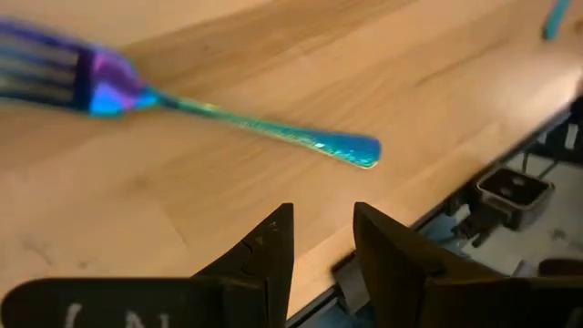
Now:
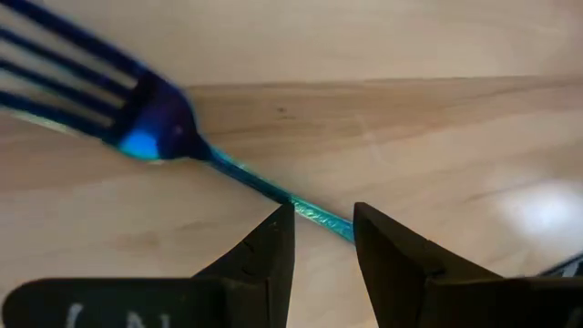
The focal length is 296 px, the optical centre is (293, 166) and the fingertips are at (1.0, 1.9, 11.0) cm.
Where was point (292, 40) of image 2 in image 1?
out of view
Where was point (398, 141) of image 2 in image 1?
[326, 48]
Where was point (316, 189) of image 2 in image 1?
[267, 107]
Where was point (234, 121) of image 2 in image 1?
[170, 68]
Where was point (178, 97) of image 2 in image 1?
[119, 60]
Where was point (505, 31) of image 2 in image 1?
out of view
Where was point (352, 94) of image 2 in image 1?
[265, 16]
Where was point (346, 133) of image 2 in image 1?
[272, 52]
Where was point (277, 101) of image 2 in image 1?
[201, 41]
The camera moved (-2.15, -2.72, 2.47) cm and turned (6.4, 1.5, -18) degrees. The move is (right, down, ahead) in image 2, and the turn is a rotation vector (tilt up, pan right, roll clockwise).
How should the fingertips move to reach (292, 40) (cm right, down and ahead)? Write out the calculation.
In image 1: out of view, so can't triangulate
Estimated depth ≈ 10.1 cm
Right of the camera = (x - centre x) × depth / focal length = (292 - 293) × 10.1 / 296 = 0.0 cm
Down from the camera = (y - centre y) × depth / focal length = (40 - 166) × 10.1 / 296 = -4.3 cm
From the fingertips = (right, down, depth) - fingertips = (0.0, -4.3, 10.1) - (1.0, 1.9, 11.0) = (-1.0, -6.2, -0.9) cm
Between the fingers? no
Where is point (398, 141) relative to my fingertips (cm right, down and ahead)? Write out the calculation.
In image 1: (326, 48)
Lens distortion: small
With the camera's turn undone = (326, 48) rotated by (-6.4, -1.5, 18) degrees = (346, 99)
Shift in x = 346 - 398 = -52 px
Pixels from centre = 346 - 293 = 53 px
Depth = (focal length × move right - pixels from centre × move ahead) / shift = (296 × (-2.15) - 53 × 2.47) / (-52) = (-636.4 - 130.91) / (-52) = -767.31 / (-52) = 14.8 cm
Right of the camera = (x - centre x) × depth / focal length = (398 - 293) × 14.8 / 296 = 5.2 cm
Down from the camera = (y - centre y) × depth / focal length = (141 - 166) × 14.8 / 296 = -1.2 cm
From the fingertips = (right, down, depth) - fingertips = (5.2, -1.2, 14.8) - (1.0, 1.9, 11.0) = (4.2, -3.1, 3.8) cm
Between the fingers? no
